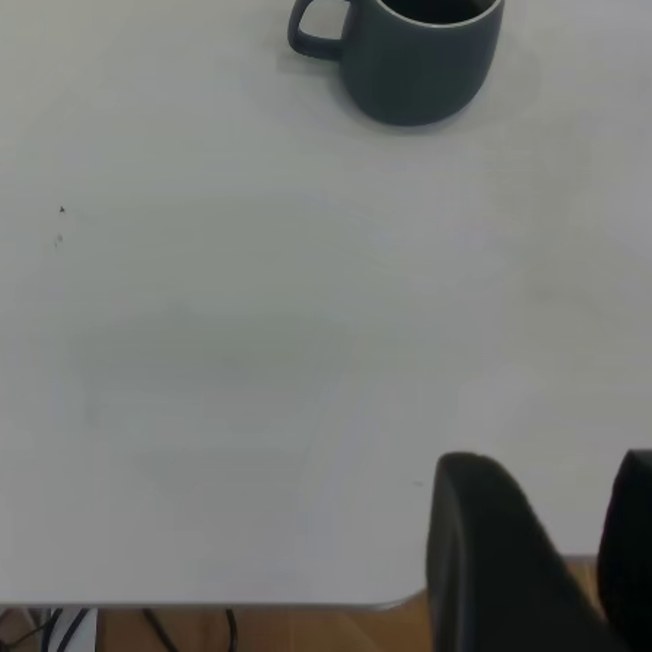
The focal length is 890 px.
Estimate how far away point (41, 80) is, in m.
0.601
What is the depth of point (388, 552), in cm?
45.8
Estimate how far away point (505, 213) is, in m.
0.547
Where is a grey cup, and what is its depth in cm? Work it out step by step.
Position in the image: (420, 41)
Opposite edges: (288, 39), (498, 39)
Apparent size = 498 − 288 = 210 px
True size ≈ 13.5 cm
Distance = focal length × true size / apparent size = 890 × 13.5 / 210 = 57.2 cm
